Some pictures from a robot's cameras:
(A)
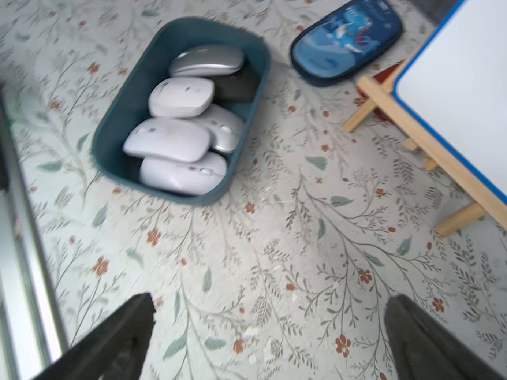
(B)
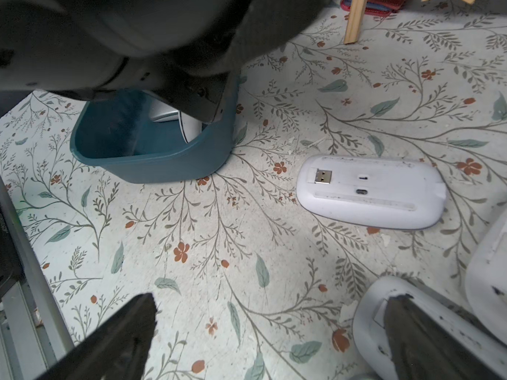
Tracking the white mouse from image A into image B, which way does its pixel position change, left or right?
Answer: Right.
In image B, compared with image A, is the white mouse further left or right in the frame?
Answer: Right.
